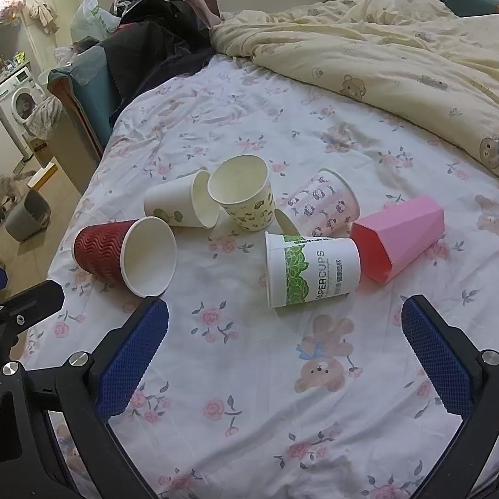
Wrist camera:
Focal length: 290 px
1. Planning a pinch grasp on the yellow patterned cup at column 240, row 183: how wide is it? Answer in cm. Round it. Use a full sentence.
The width across the yellow patterned cup at column 240, row 183 works out to 6 centimeters.
2. What's the depth to the white cup at column 183, row 202? Answer in cm. Round it. Use a full sentence.
Along the camera's viewing axis, the white cup at column 183, row 202 is 31 centimeters out.
3. What's the camera's distance to the yellow patterned cup at column 240, row 183? Answer in cm. Round it. Use a full sentence.
Judging by eye, the yellow patterned cup at column 240, row 183 is 30 centimeters from the camera.
4. What depth would a depth sensor at the camera report for the red ribbed cup at column 98, row 244? Answer in cm. Round it. Use a full sentence.
From the viewpoint of this photo, the red ribbed cup at column 98, row 244 is 26 centimeters away.
